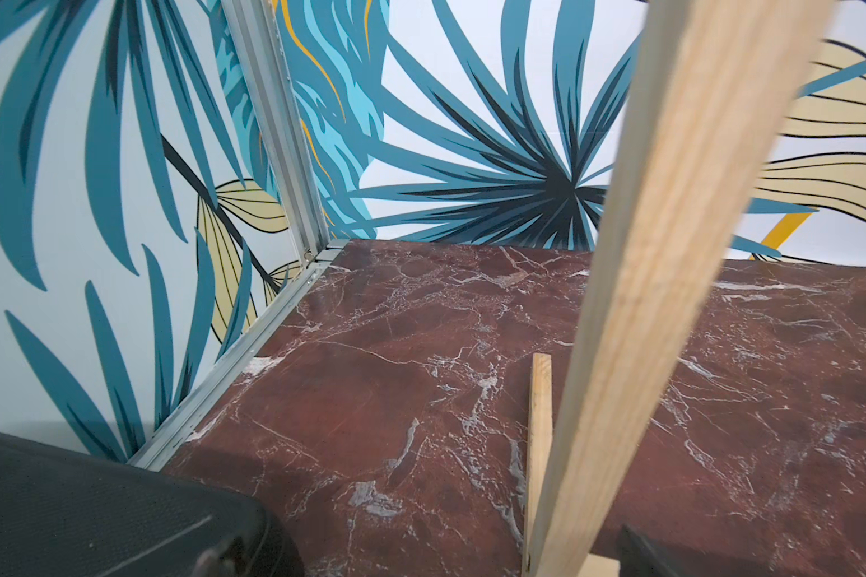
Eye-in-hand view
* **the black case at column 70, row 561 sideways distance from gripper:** left 13.3cm
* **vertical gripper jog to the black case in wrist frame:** down 4.4cm
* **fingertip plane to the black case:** 2.5cm
